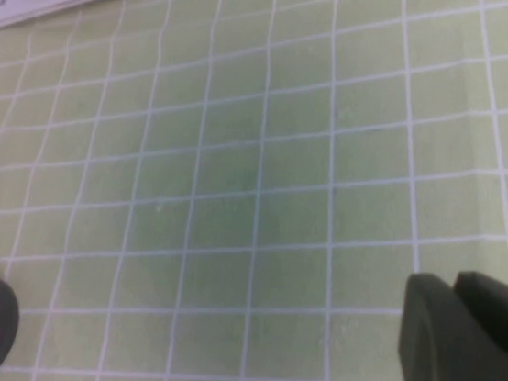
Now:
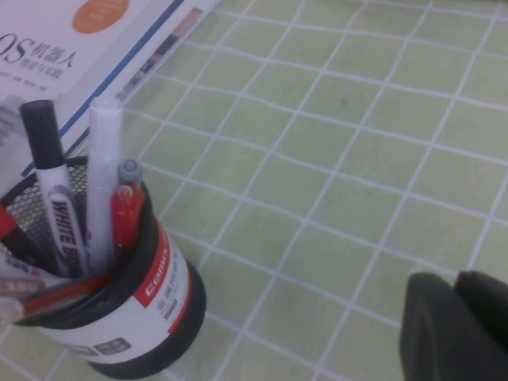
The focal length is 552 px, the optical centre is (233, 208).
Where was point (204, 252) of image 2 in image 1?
[5, 265]
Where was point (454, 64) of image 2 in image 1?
[151, 45]
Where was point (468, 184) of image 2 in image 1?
[179, 129]
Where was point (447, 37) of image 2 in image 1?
[141, 25]
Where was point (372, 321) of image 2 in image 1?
[139, 256]
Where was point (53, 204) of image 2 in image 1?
out of view
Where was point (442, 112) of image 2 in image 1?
[151, 84]
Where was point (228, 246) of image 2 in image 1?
[23, 252]
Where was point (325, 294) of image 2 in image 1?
[103, 253]
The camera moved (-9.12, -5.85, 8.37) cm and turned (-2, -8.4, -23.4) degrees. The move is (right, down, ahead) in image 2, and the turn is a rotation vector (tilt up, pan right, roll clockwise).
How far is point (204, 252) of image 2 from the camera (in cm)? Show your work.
Match in image 1: (5, 265)
Lens distortion: small
Without the rotation = (5, 265) rotated by (2, 8.4, 23.4) degrees = (93, 169)
Disparity in x = 93 − 204 = -111 px
Pixels from centre = 93 − 233 = -140 px
Depth = (focal length × move right − pixels from centre × move ahead) / disparity = (552 × (-9.12) − (-140) × 8.37) / (-111) = (-5034.24 − (-1171.8)) / (-111) = -3862.44 / (-111) = 34.8 cm
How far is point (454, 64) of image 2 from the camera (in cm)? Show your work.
Match in image 1: (151, 45)
Lens distortion: small
Without the rotation = (151, 45) rotated by (2, 8.4, 23.4) degrees = (306, 22)
Disparity in x = 306 − 454 = -148 px
Pixels from centre = 306 − 233 = 73 px
Depth = (focal length × move right − pixels from centre × move ahead) / disparity = (552 × (-9.12) − 73 × 8.37) / (-148) = (-5034.24 − 611.01) / (-148) = -5645.25 / (-148) = 38.1 cm
